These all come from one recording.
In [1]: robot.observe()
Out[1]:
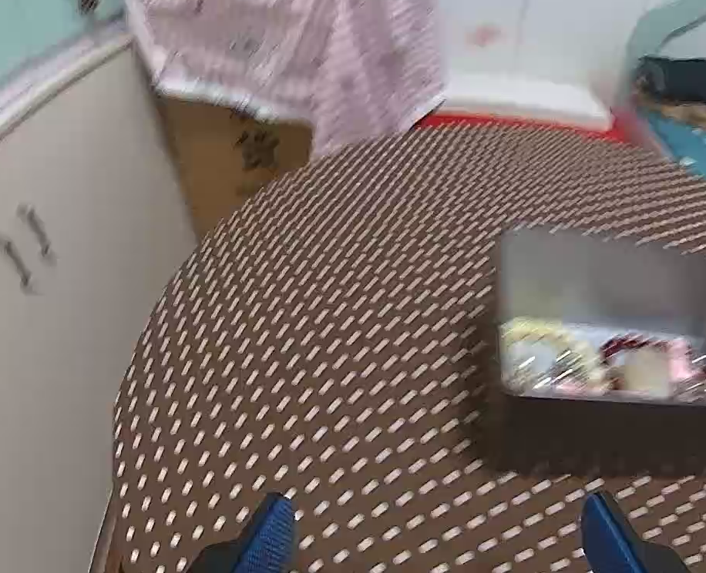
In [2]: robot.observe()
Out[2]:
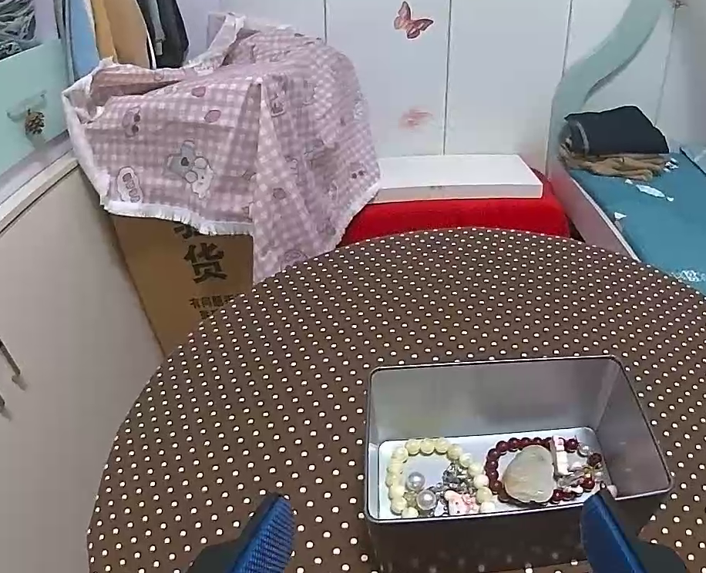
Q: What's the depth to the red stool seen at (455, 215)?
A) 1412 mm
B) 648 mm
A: A
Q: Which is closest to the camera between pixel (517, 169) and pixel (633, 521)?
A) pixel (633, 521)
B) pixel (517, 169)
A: A
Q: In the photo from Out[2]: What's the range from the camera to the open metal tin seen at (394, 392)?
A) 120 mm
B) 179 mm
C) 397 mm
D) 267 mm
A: D
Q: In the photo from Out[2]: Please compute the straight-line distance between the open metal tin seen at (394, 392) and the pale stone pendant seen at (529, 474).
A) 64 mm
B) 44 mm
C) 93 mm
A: C
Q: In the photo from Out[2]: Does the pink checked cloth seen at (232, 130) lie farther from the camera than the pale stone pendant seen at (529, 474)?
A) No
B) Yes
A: B
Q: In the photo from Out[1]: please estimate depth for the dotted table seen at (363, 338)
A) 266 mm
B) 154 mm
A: A
